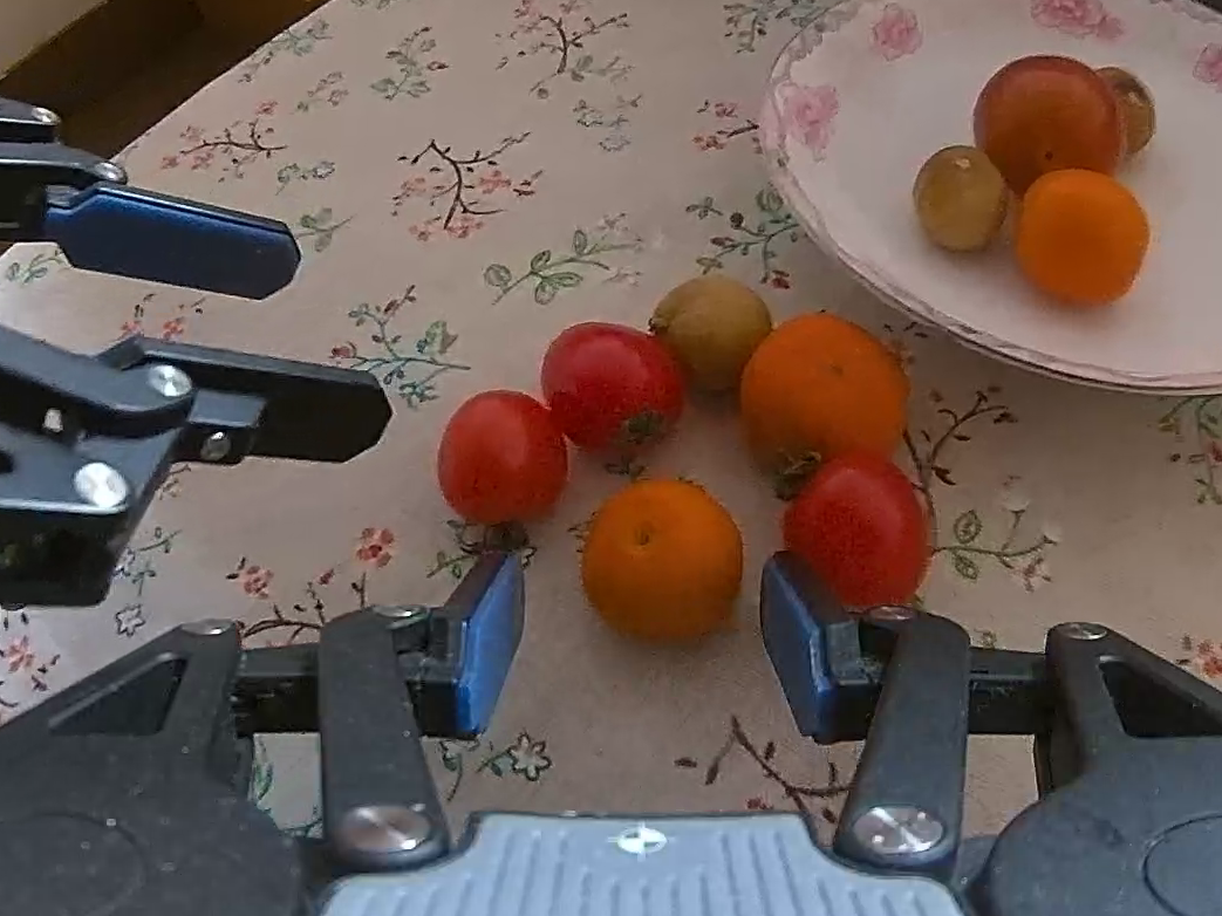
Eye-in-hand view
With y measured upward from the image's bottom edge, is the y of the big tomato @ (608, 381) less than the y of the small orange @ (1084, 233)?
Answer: yes
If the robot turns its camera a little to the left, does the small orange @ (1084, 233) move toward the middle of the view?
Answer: no
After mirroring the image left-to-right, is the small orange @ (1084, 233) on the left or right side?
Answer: left
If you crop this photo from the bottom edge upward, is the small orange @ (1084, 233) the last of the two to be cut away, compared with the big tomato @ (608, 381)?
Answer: yes
